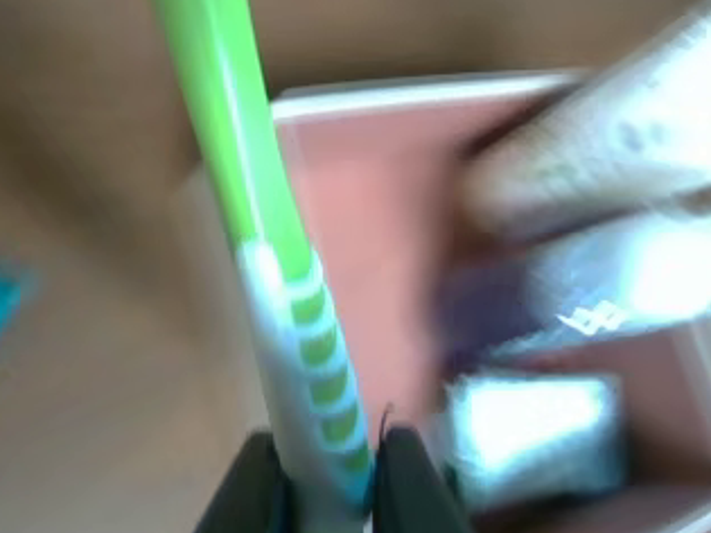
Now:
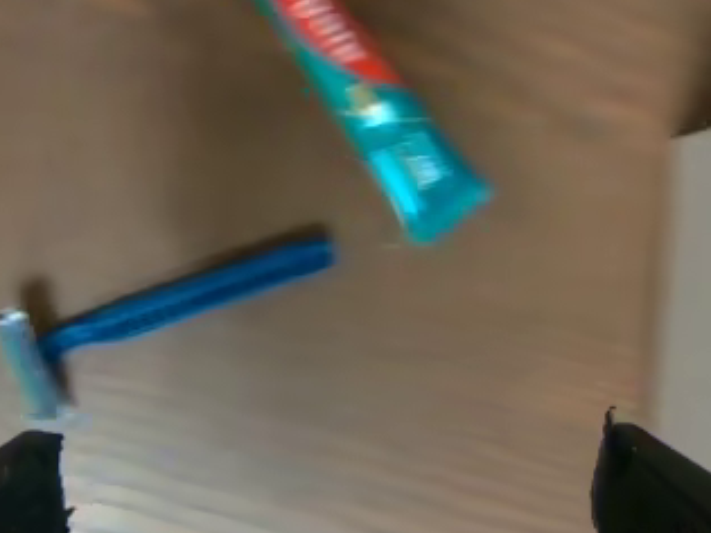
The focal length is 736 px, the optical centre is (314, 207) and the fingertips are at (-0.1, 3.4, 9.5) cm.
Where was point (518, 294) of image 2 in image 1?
[85, 374]
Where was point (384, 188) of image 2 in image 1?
out of view
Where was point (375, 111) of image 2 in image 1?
out of view
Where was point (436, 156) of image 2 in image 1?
out of view
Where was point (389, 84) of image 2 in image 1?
out of view
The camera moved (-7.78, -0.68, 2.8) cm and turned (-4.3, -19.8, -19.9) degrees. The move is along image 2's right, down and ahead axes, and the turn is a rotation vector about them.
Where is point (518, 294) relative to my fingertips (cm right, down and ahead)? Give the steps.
In image 1: (85, 374)
Lens distortion: small
Corrected for the turn = (85, 374) rotated by (4.3, 19.8, 19.9) degrees = (312, 270)
Parallax in x = 312 − 518 = -206 px
Pixels from centre = 312 − 314 = -2 px
Depth = (focal length × move right − pixels from centre × move ahead) ÷ parallax = (736 × (-7.78) − (-2) × 2.8) ÷ (-206) = (-5726.08 − (-5.6)) ÷ (-206) = -5720.48 ÷ (-206) = 27.8 cm
Right of the camera = (x − centre x) × depth ÷ focal length = (518 − 314) × 27.8 ÷ 736 = 7.7 cm
Down from the camera = (y − centre y) × depth ÷ focal length = (294 − 207) × 27.8 ÷ 736 = 3.3 cm
From the fingertips = (right, down, depth) − fingertips = (7.7, 3.3, 27.8) − (-0.1, 3.4, 9.5) = (7.8, -0.1, 18.3) cm
Between the fingers? no
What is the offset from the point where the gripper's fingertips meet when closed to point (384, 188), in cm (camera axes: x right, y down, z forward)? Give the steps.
In image 1: out of view, so can't triangulate
Depth by eye ≈ 27.0 cm
Right of the camera = (x − centre x) × depth ÷ focal length = (384 − 314) × 27.0 ÷ 736 = 2.6 cm
Down from the camera = (y − centre y) × depth ÷ focal length = (188 − 207) × 27.0 ÷ 736 = -0.7 cm
From the fingertips = (right, down, depth) − fingertips = (2.6, -0.7, 27.0) − (-0.1, 3.4, 9.5) = (2.7, -4.1, 17.5) cm
Between the fingers? no
